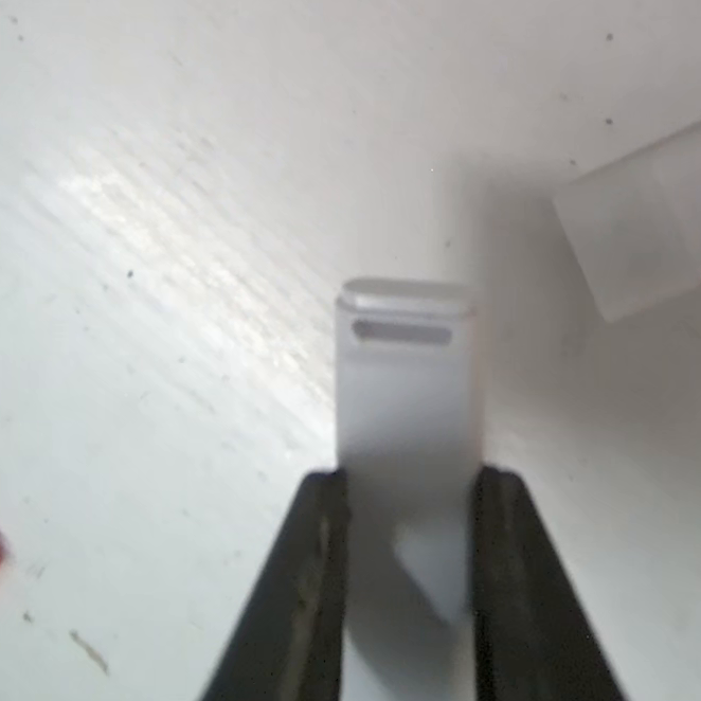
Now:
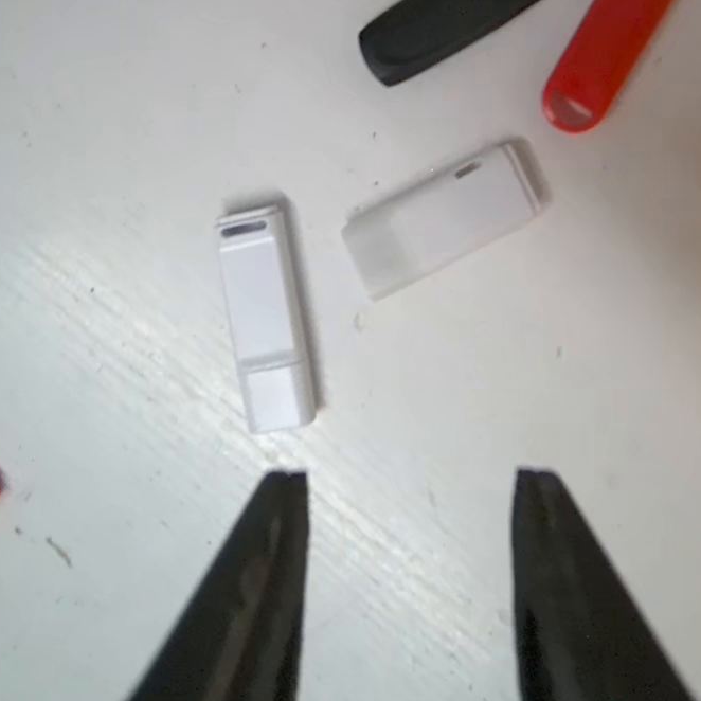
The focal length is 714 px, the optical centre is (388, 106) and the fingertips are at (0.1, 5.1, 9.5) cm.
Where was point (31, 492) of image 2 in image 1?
[44, 566]
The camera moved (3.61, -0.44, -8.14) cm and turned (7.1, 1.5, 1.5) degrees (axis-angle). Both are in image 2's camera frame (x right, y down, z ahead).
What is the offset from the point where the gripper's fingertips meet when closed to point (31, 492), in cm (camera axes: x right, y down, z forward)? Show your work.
Match in image 1: (44, 566)
Lens distortion: small
Without the rotation = (44, 566) rotated by (-7.1, -1.5, -1.5) degrees = (0, 721)
Parallax in y = 721 - 492 = 229 px
Pixels from centre = 721 - 106 = 615 px
Depth = (focal length · move down - pixels from centre · move ahead) / parallax = (714 · (-0.44) - 615 · (-8.14)) / 229 = (-314.16 - (-5006.1)) / 229 = 4691.94 / 229 = 20.5 cm
Right of the camera ≈ -10.3 cm
Down from the camera ≈ 10.4 cm
From the fingertips = (right, down, depth) - fingertips = (-10.3, 10.4, 20.5) - (0.1, 5.1, 9.5) = (-10.4, 5.3, 11.0) cm
Between the fingers? no
